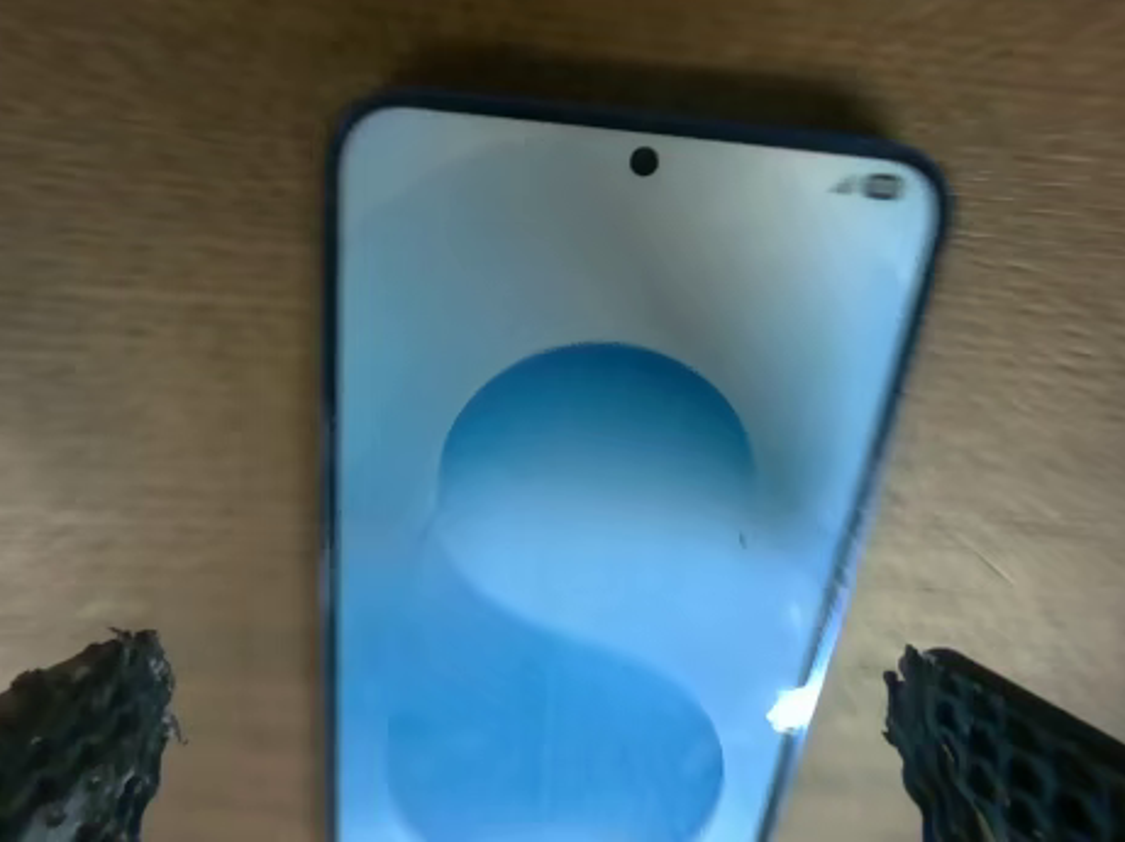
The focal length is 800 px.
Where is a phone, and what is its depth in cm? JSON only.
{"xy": [628, 291], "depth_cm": 10.1}
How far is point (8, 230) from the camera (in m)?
0.106
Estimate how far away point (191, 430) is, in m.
0.117
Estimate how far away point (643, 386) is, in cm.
10.6
